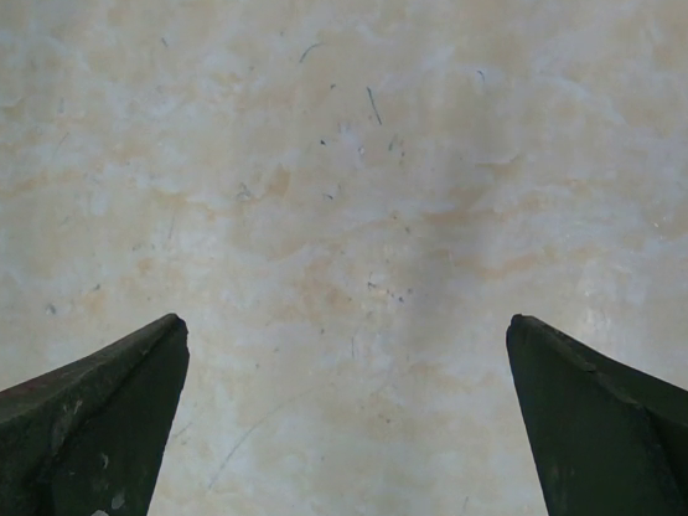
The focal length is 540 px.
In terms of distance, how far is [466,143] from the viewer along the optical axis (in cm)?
31.5

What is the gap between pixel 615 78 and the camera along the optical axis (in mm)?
292

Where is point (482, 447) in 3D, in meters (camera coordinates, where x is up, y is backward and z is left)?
(-0.113, -0.319, -0.083)

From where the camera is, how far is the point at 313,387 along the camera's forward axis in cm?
34.5

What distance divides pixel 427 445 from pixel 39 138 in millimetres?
343

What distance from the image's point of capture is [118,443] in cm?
10.7

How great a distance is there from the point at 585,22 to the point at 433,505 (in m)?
0.299

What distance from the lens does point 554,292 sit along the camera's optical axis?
0.305 meters

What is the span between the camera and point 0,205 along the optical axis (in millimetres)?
402

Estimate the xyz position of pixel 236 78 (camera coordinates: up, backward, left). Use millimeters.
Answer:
(117, -351, 70)

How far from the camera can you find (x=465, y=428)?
321mm

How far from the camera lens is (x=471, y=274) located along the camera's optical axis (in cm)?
31.7

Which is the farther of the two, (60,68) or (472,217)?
(60,68)

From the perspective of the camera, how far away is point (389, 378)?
332mm

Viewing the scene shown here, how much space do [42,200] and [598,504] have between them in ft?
1.333

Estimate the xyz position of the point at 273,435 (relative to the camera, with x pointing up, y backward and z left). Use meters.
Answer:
(-0.116, -0.353, 0.046)

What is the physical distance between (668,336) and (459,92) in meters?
0.183

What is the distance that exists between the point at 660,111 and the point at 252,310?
0.270m

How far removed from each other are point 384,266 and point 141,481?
22.7cm

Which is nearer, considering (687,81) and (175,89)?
(687,81)

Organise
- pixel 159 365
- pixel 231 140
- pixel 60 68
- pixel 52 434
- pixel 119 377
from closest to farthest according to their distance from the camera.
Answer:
pixel 52 434 < pixel 119 377 < pixel 159 365 < pixel 231 140 < pixel 60 68

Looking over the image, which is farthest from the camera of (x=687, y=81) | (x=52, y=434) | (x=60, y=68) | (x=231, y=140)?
(x=60, y=68)
